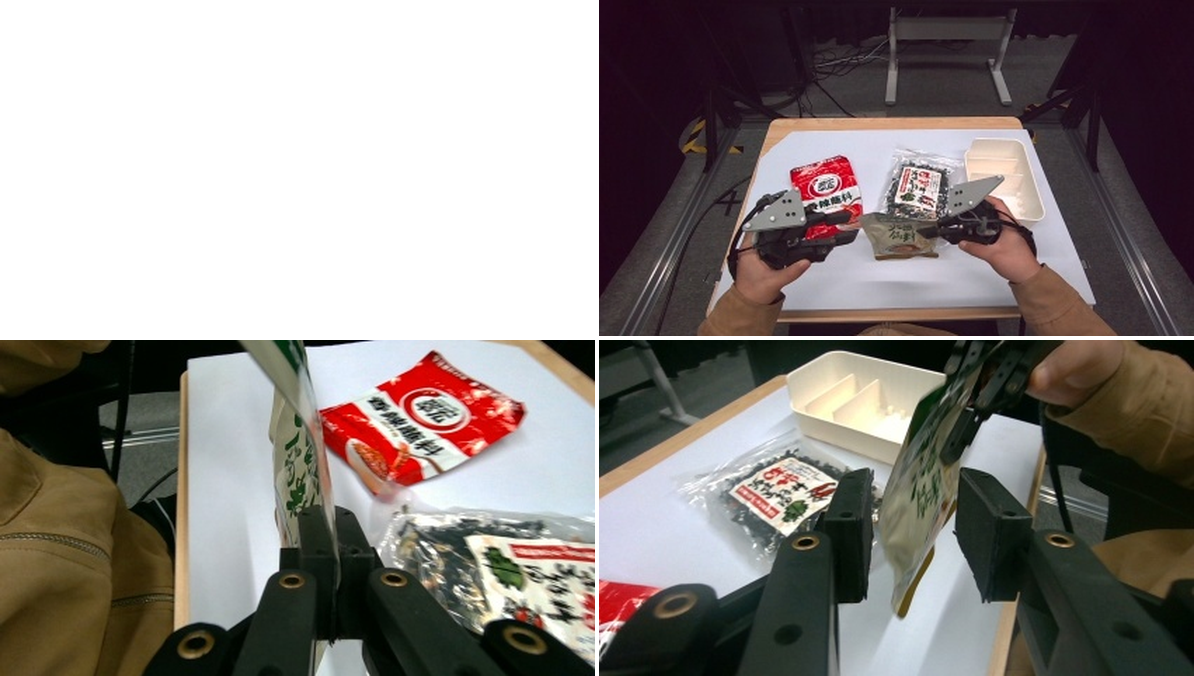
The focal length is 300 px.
- distance camera point (874, 457)
- 44.8 centimetres
- Depth reading at the pouch at (918, 501)?
- 20.1 centimetres
- Is it the case that point (672, 507) lies farther from the camera than point (982, 354)? (yes/no)
- yes
